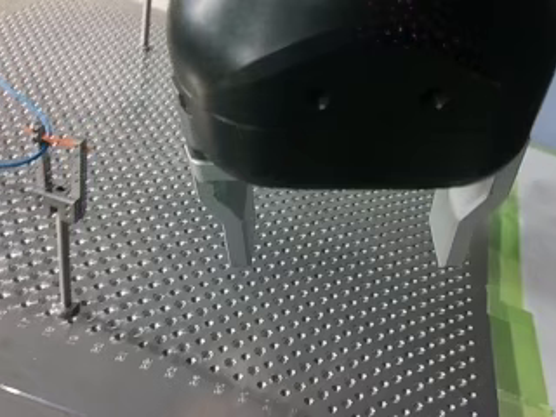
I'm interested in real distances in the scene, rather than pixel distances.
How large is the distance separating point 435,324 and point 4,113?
1.732 ft

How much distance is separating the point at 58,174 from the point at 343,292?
1.045 ft

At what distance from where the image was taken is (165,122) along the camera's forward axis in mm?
682

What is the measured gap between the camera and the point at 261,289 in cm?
50.0

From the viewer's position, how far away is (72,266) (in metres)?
0.474

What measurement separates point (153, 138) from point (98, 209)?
0.147 meters

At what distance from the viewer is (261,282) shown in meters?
0.507

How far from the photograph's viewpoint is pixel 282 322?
47.5 cm

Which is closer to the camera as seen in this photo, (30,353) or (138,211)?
(30,353)

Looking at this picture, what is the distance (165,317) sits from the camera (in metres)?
0.454

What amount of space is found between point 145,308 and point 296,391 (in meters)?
0.147

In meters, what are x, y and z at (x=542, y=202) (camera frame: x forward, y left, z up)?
(0.755, -0.386, 0.009)

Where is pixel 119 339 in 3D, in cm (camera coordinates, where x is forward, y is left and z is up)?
(42.9, 12.7, -10.5)

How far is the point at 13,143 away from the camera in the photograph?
0.584 m

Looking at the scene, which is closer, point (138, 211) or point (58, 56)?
point (138, 211)

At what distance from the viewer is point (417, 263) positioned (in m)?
0.580

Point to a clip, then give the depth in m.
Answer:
[75, 179], 0.368 m

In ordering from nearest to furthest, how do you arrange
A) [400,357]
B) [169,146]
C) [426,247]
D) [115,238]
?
1. [400,357]
2. [115,238]
3. [426,247]
4. [169,146]
